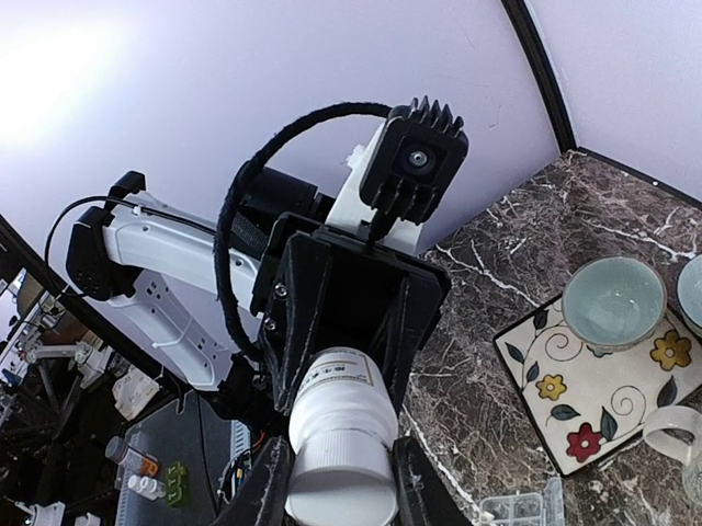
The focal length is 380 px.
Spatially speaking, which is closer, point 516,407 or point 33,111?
point 516,407

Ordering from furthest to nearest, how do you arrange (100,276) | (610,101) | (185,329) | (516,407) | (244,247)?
(610,101) > (185,329) > (516,407) > (100,276) > (244,247)

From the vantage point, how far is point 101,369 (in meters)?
1.11

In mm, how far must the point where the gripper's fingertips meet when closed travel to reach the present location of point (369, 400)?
18

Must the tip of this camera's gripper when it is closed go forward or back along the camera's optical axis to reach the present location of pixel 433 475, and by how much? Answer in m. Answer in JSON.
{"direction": "back", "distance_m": 0.021}

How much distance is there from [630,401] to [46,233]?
0.92 m

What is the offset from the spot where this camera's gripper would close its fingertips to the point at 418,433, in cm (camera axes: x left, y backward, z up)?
(-9.6, -33.5, -15.9)

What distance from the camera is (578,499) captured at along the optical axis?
0.26 m

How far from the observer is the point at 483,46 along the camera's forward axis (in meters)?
0.56

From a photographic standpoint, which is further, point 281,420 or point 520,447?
point 281,420

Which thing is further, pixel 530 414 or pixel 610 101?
pixel 610 101

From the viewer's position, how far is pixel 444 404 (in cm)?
43.8

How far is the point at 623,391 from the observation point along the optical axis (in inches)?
11.88

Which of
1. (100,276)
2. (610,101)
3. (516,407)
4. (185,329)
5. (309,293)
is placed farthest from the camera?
(610,101)

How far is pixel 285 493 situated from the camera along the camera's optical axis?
0.08 meters

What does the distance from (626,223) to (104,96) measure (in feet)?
2.74

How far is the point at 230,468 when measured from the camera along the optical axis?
1.773ft

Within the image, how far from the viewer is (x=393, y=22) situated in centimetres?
52.5

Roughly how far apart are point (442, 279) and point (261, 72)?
19.07 inches

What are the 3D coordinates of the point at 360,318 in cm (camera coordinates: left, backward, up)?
(-1.0, -19.3, -2.8)

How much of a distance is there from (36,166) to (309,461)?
0.71 m

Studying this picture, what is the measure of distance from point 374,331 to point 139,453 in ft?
2.24

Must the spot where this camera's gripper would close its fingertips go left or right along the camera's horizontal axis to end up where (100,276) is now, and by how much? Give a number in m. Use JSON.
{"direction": "left", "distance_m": 0.243}

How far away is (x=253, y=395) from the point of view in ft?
1.78

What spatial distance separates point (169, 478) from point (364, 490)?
0.68 metres

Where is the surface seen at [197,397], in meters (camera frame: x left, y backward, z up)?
(0.311, -0.746, -0.292)

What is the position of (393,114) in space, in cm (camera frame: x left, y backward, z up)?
(-2.2, -14.7, 6.2)
